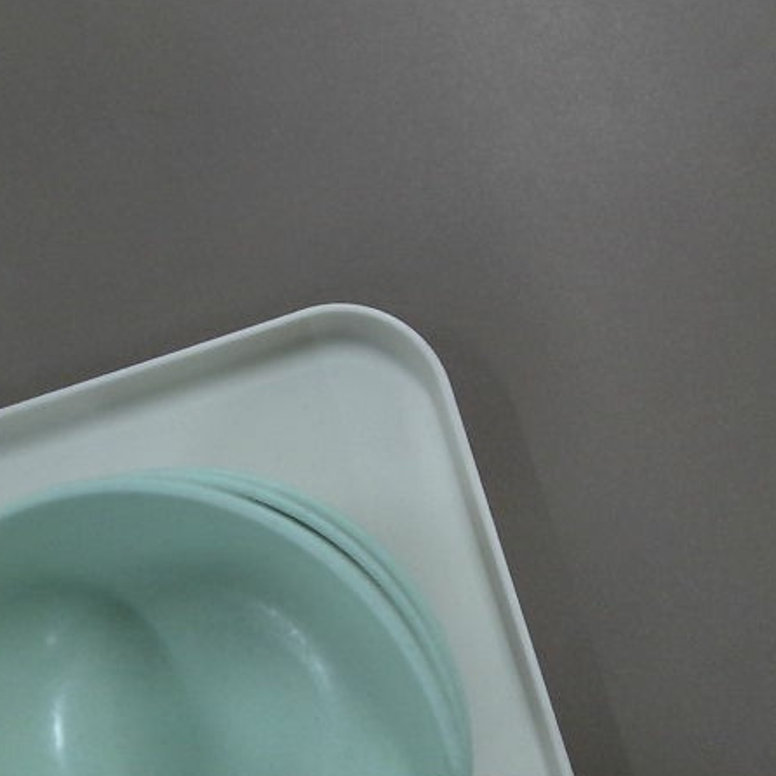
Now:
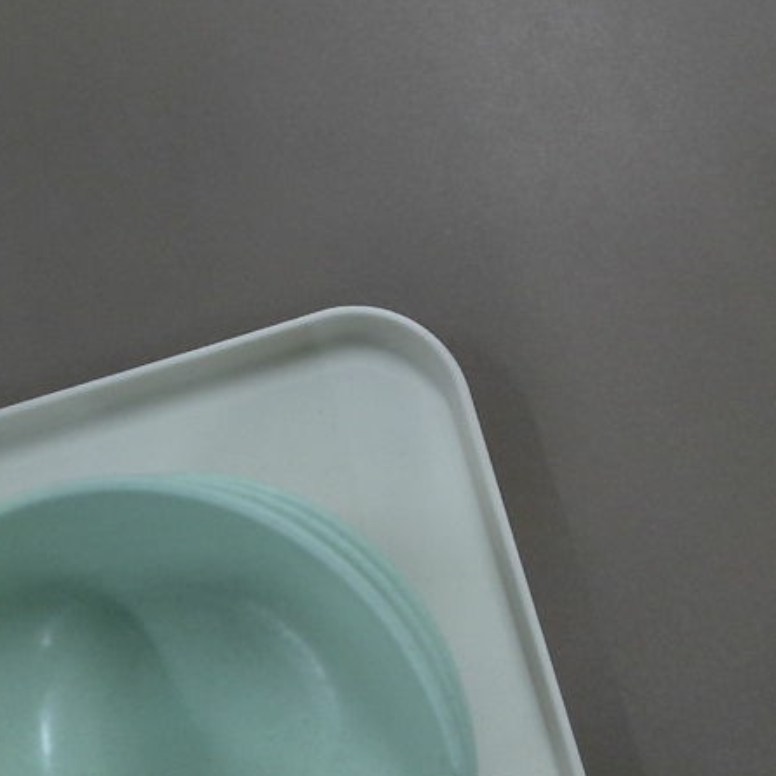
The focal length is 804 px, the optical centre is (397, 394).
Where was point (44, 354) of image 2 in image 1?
[42, 355]
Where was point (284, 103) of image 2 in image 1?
[267, 102]
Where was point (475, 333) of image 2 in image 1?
[458, 327]
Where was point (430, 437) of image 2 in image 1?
[415, 430]
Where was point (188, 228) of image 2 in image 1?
[177, 229]
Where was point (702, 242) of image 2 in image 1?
[680, 233]
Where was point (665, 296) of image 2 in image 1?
[644, 287]
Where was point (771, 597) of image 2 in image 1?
[748, 581]
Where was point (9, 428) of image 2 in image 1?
[11, 428]
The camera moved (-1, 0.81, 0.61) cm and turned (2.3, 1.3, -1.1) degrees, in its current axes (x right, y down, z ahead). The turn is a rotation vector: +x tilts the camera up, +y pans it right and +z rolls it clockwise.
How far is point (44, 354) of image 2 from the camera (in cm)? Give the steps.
Same point in image 1: (42, 355)
Lens distortion: small
With the camera's turn undone = (42, 355) rotated by (-2.3, -1.3, 1.1) degrees = (21, 380)
Disparity in y = 380 - 354 = 26 px
Pixels from centre = 380 - 394 = -14 px
Depth = (focal length * move down - pixels from centre * move ahead) / disparity = (804 * 0.81 - (-14) * 0.61) / 26 = (651.24 - (-8.54)) / 26 = 659.78 / 26 = 25.4 cm
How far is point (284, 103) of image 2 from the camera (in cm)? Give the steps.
Same point in image 1: (267, 102)
Lens distortion: small
With the camera's turn undone = (267, 102) rotated by (-2.3, -1.3, 1.1) degrees = (255, 134)
Disparity in y = 134 - 103 = 31 px
Pixels from centre = 134 - 394 = -260 px
Depth = (focal length * move down - pixels from centre * move ahead) / disparity = (804 * 0.81 - (-260) * 0.61) / 31 = (651.24 - (-158.6)) / 31 = 809.84 / 31 = 26.1 cm
